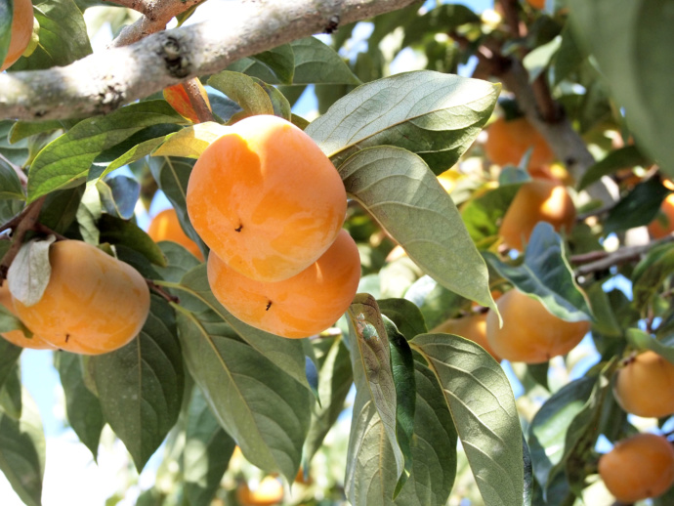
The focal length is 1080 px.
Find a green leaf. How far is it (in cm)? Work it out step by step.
Pixel: (378, 378)
Edge pixels: (358, 294), (398, 491)
Apparent span = √((398 − 358)² + (491 − 294)²) = 201 px
Actual span ≈ 10.1 cm
Distance from the camera = focal length × actual span / apparent span = 1080 × 10.1 / 201 = 54.3 cm
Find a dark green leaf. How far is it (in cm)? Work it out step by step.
Pixel: (407, 117)
Edge pixels: (306, 131), (495, 104)
Apparent span = √((495 − 306)² + (131 − 104)²) = 191 px
Actual span ≈ 9.4 cm
Distance from the camera = focal length × actual span / apparent span = 1080 × 9.4 / 191 = 53.2 cm
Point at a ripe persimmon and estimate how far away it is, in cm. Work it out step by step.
Pixel: (267, 199)
Edge pixels: (231, 127), (302, 270)
Apparent span = √((302 − 231)² + (270 − 127)²) = 160 px
Actual span ≈ 7.0 cm
Distance from the camera = focal length × actual span / apparent span = 1080 × 7.0 / 160 = 47.2 cm
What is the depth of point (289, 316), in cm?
52.1
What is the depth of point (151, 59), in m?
0.42
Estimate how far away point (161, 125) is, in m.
0.57
